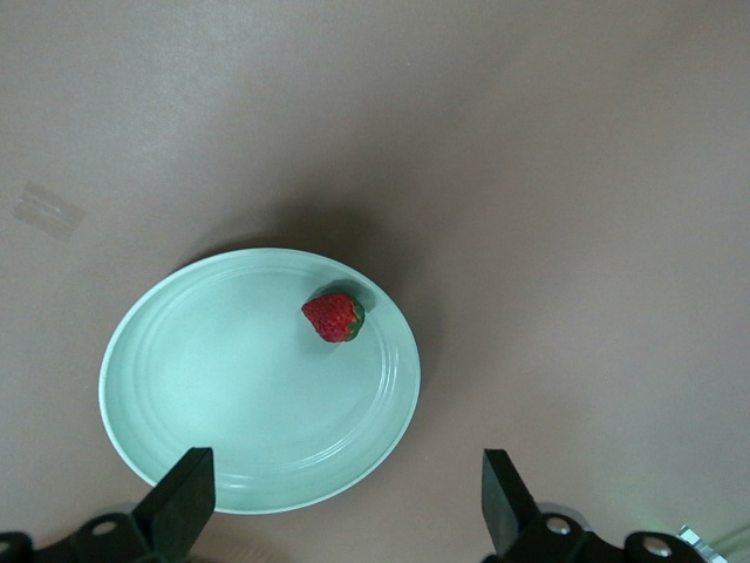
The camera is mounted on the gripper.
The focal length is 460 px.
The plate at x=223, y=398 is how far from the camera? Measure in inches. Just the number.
12.1

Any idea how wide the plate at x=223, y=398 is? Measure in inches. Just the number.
7.6

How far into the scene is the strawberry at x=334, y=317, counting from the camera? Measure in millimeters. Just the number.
274

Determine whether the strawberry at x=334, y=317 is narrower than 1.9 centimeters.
no

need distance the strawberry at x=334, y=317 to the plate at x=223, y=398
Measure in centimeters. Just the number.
10.2

